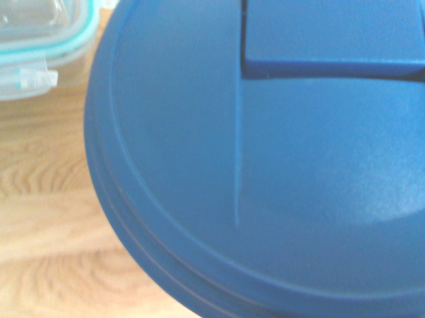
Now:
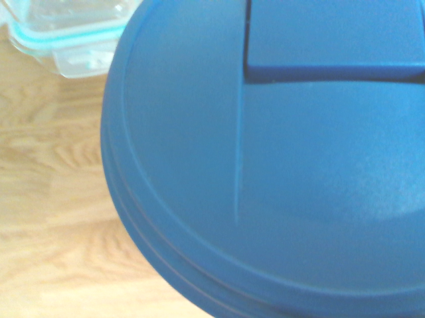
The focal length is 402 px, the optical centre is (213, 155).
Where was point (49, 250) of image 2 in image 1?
out of view
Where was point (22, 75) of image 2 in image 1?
out of view
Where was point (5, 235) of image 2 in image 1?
out of view
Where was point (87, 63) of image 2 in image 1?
[18, 83]
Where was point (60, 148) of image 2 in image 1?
out of view
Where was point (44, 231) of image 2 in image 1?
out of view
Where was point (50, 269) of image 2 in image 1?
out of view
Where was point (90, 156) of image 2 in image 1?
[20, 185]
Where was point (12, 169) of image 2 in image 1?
out of view
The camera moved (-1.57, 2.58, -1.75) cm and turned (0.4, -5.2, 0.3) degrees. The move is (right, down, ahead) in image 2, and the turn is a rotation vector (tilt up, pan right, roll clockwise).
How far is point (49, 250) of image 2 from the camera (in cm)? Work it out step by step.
In image 1: out of view, so can't triangulate
Depth ≈ 31.8 cm
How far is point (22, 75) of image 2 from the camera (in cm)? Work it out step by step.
In image 1: out of view, so can't triangulate
Depth ≈ 39.1 cm
